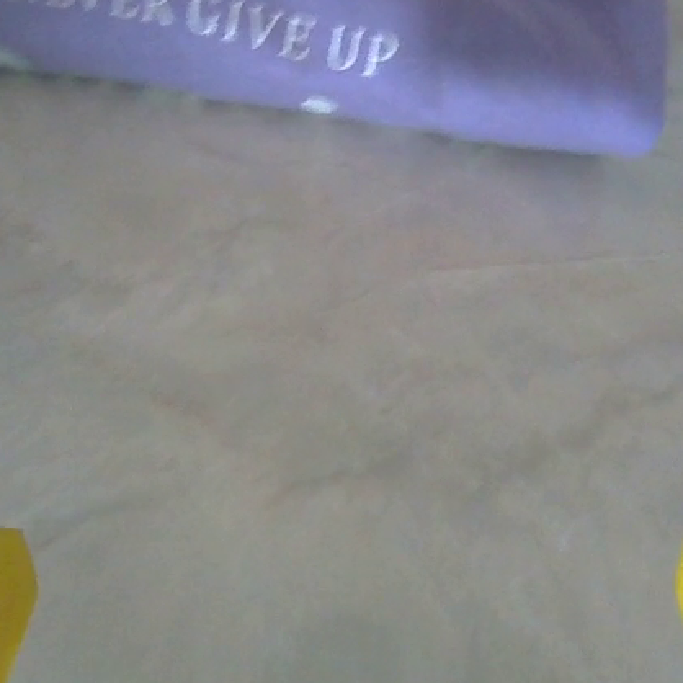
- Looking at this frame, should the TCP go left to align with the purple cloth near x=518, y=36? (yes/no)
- no
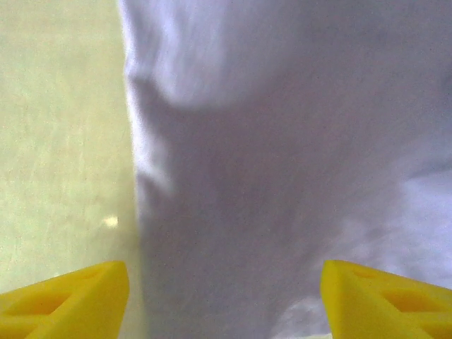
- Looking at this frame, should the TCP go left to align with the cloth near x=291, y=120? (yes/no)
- no
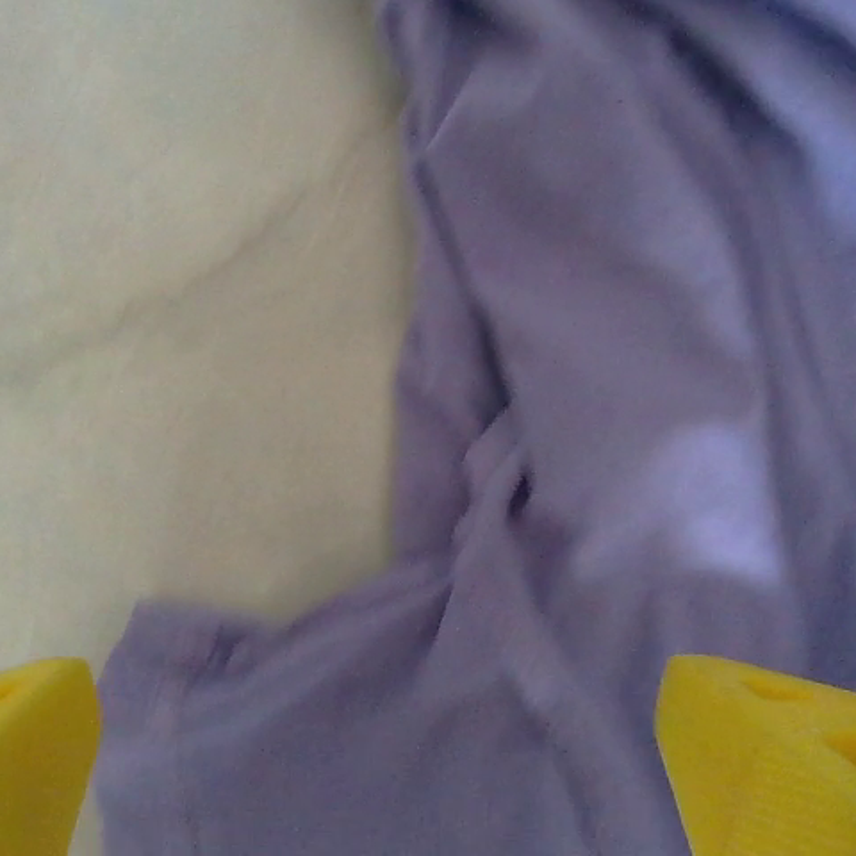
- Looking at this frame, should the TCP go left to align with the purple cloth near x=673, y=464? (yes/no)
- no
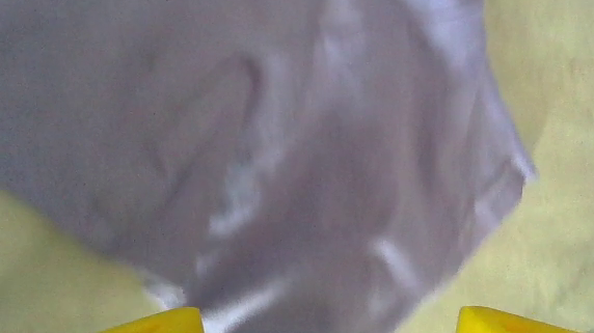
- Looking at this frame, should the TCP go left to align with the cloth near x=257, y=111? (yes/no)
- yes
